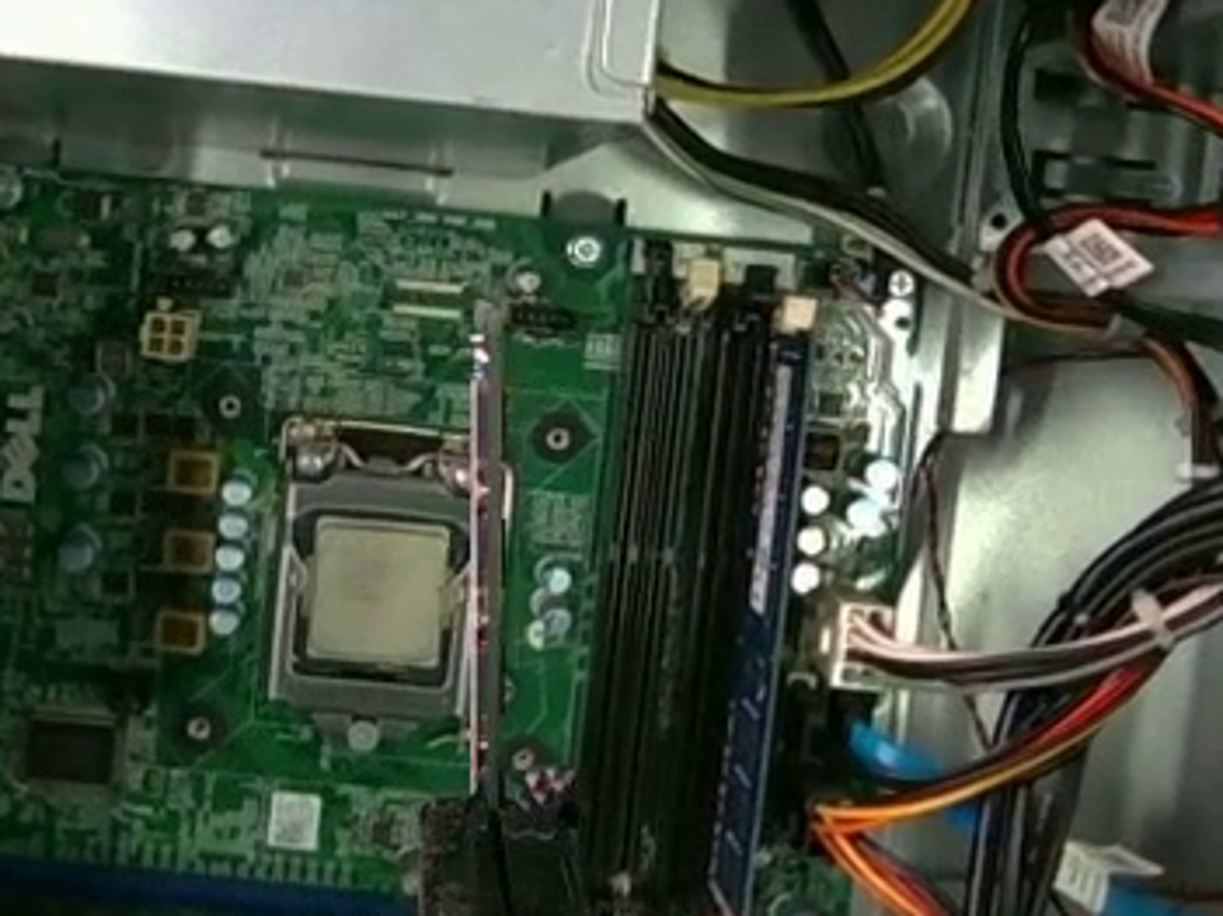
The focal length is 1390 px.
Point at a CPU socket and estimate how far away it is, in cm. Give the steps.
Location: (371, 576)
Edges: (364, 717), (380, 425)
Span in pixels = sqrt((380 - 364)**2 + (717 - 425)**2) = 292 px
True span ~ 6.6 cm
Distance = focal length * true span / span in pixels = 1390 * 6.6 / 292 = 31.4 cm
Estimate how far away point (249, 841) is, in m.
0.32
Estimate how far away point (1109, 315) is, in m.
0.29
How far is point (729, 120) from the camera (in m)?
0.32
